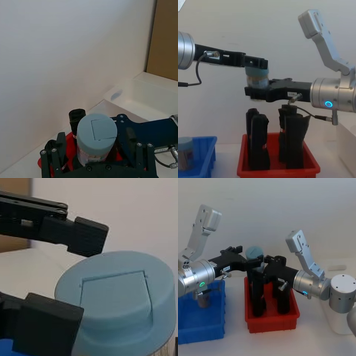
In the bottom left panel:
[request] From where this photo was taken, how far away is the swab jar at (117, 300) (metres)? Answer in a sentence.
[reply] The camera is separated from the swab jar at (117, 300) by 0.118 m.
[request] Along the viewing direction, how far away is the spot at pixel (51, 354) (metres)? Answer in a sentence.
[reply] The z-distance from the camera to the spot at pixel (51, 354) is 0.105 m.
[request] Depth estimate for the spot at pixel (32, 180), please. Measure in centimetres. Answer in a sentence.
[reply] The distance between the lens and the spot at pixel (32, 180) is 81.5 cm.
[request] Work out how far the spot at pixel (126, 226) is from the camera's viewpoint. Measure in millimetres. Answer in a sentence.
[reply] The spot at pixel (126, 226) lies at roughly 575 mm from the camera.
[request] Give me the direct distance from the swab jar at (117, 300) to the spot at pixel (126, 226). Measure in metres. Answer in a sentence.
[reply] A string stretched from the swab jar at (117, 300) to the spot at pixel (126, 226) would measure 0.468 m.
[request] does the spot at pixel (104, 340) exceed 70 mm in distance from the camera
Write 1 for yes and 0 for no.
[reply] 1
